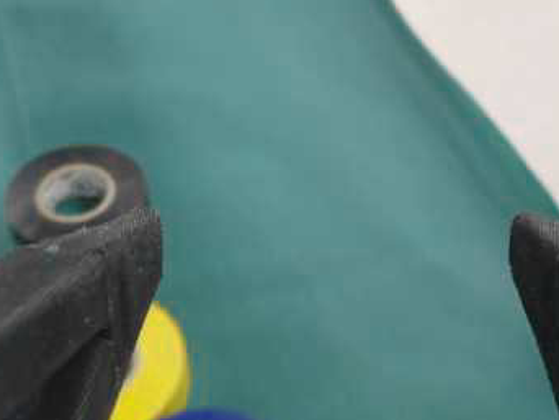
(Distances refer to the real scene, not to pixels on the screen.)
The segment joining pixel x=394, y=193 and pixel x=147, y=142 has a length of 14 cm.
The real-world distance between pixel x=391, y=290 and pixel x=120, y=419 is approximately 14 cm.
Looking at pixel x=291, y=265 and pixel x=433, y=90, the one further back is pixel x=433, y=90.
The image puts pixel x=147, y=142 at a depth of 56 cm.
